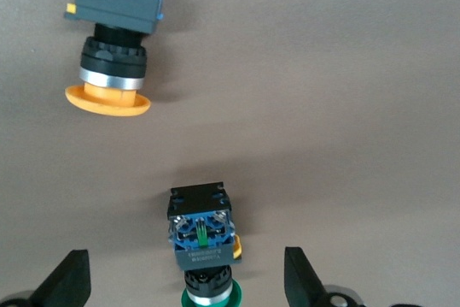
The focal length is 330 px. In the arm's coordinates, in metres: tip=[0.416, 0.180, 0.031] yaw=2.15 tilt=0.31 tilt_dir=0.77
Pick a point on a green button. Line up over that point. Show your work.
Green button: pixel (205, 255)
Going straight down, the gripper lands at: (189, 232)
Error right in the image ≈ 0.008 m
Error up in the image ≈ -0.015 m
Image right, in the arm's axes = (cos(yaw), sin(yaw)) = (cos(2.15), sin(2.15)) = (-0.547, 0.837)
Image up, in the arm's axes = (-sin(yaw), cos(yaw)) = (-0.837, -0.547)
Move = error right × image right + error up × image up = 0.008 × (-0.547, 0.837) + (-0.015) × (-0.837, -0.547) = (0.008, 0.015) m
Target = tip + move = (0.416, 0.180) + (0.008, 0.015) = (0.424, 0.195) m
Length of the move = √(0.008² + 0.015²) = 0.017 m
Lined up already (within 0.02 m)? 0.017 < 0.02, so yes
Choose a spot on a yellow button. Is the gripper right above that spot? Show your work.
Yellow button: pixel (113, 14)
Going straight down, the gripper lands at: (189, 232)
Error right in the image ≈ -0.027 m
Error up in the image ≈ 0.113 m
Image right, in the arm's axes = (cos(yaw), sin(yaw)) = (cos(2.15), sin(2.15)) = (-0.547, 0.837)
Image up, in the arm's axes = (-sin(yaw), cos(yaw)) = (-0.837, -0.547)
Move = error right × image right + error up × image up = -0.027 × (-0.547, 0.837) + 0.113 × (-0.837, -0.547) = (-0.080, -0.084) m
Target = tip + move = (0.416, 0.180) + (-0.080, -0.084) = (0.336, 0.096) m
Length of the move = √((-0.080)² + (-0.084)²) = 0.116 m
Lined up (within 0.02 m)? 0.116 ≥ 0.02, so no
